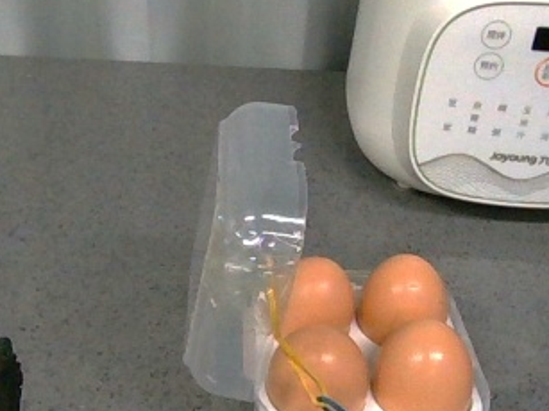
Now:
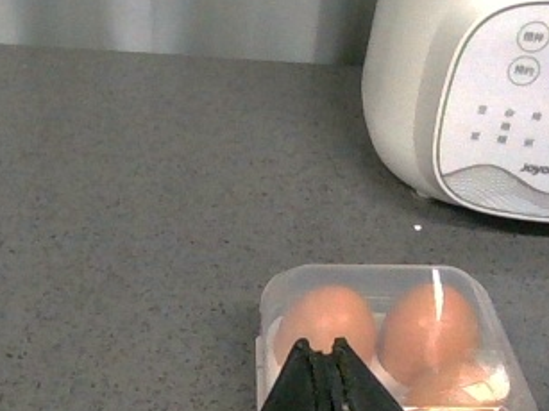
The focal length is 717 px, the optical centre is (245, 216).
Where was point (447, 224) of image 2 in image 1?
[426, 211]
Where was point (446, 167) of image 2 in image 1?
[421, 156]
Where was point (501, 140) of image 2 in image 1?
[471, 130]
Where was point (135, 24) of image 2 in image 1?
[133, 32]
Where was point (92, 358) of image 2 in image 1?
[98, 330]
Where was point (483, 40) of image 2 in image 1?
[451, 38]
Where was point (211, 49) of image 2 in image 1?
[206, 57]
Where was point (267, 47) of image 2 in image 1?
[258, 54]
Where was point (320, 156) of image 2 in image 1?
[308, 152]
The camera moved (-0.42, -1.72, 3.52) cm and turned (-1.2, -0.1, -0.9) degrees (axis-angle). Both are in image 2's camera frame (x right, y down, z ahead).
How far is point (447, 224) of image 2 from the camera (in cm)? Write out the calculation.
Same point in image 1: (426, 211)
Lens distortion: small
Corrected for the turn = (426, 211) rotated by (1.2, 0.1, 0.9) degrees = (428, 199)
Shift in y = 199 - 224 = -25 px
Pixels from centre = 199 - 216 = -17 px
Depth = (focal length * move down - pixels from centre * move ahead) / shift = (717 * (-1.72) - (-17) * 3.52) / (-25) = (-1233.24 - (-59.84)) / (-25) = -1173.4 / (-25) = 46.9 cm
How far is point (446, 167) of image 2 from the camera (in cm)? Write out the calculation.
Same point in image 1: (421, 156)
Lens distortion: small
Corrected for the turn = (421, 156) rotated by (1.2, 0.1, 0.9) degrees = (424, 144)
Shift in y = 144 - 167 = -23 px
Pixels from centre = 144 - 216 = -72 px
Depth = (focal length * move down - pixels from centre * move ahead) / shift = (717 * (-1.72) - (-72) * 3.52) / (-23) = (-1233.24 - (-253.44)) / (-23) = -979.8 / (-23) = 42.6 cm
